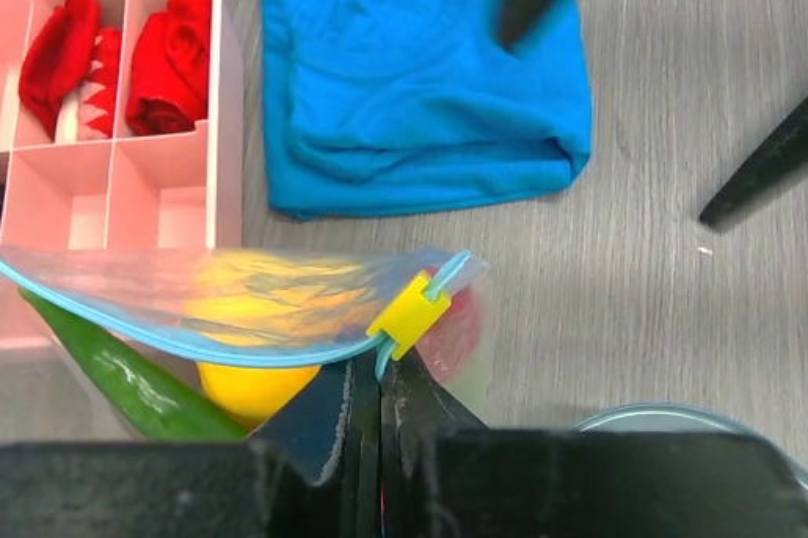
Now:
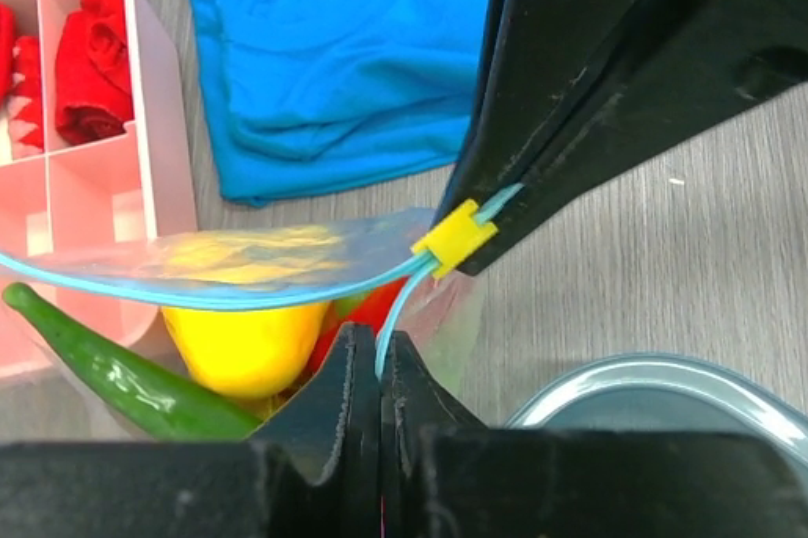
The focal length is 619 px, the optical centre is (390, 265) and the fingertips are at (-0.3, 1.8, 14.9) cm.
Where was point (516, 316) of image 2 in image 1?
[540, 357]
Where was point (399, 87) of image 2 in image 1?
[455, 125]
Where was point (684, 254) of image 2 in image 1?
[707, 320]
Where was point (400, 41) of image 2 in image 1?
[462, 84]
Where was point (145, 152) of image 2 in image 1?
[213, 152]
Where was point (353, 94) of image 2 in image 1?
[412, 126]
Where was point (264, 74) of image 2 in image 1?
[328, 95]
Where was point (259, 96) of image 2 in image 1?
[322, 115]
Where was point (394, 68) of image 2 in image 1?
[454, 107]
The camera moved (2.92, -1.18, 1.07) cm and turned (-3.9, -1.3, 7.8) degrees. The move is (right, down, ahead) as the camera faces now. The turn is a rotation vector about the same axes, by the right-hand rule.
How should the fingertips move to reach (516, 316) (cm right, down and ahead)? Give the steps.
In image 1: (540, 357)
Lens distortion: small
Without the rotation = (540, 357) rotated by (3.9, 1.3, -7.8) degrees = (562, 293)
Disparity in x = 562 - 516 = 46 px
Pixels from centre = 562 - 390 = 172 px
Depth = (focal length * move right - pixels from centre * move ahead) / disparity = (619 * 2.92 - 172 * 1.07) / 46 = (1807.48 - 184.04) / 46 = 1623.44 / 46 = 35.3 cm
Right of the camera = (x - centre x) * depth / focal length = (516 - 390) * 35.3 / 619 = 7.2 cm
Down from the camera = (y - centre y) * depth / focal length = (316 - 265) * 35.3 / 619 = 2.9 cm
Offset = (right, down, depth) - fingertips = (7.2, 2.9, 35.3) - (-0.3, 1.8, 14.9) = (7.5, 1.1, 20.4) cm
If I closed now, would that point be between the fingertips? no
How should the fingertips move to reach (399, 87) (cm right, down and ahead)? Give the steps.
In image 1: (455, 125)
Lens distortion: small
Without the rotation = (455, 125) rotated by (3.9, 1.3, -7.8) degrees = (448, 71)
Disparity in x = 448 - 399 = 49 px
Pixels from centre = 448 - 390 = 58 px
Depth = (focal length * move right - pixels from centre * move ahead) / disparity = (619 * 2.92 - 58 * 1.07) / 49 = (1807.48 - 62.06) / 49 = 1745.42 / 49 = 35.6 cm
Right of the camera = (x - centre x) * depth / focal length = (399 - 390) * 35.6 / 619 = 0.5 cm
Down from the camera = (y - centre y) * depth / focal length = (87 - 265) * 35.6 / 619 = -10.2 cm
Offset = (right, down, depth) - fingertips = (0.5, -10.2, 35.6) - (-0.3, 1.8, 14.9) = (0.8, -12.0, 20.7) cm
If I closed now, would that point be between the fingertips? no
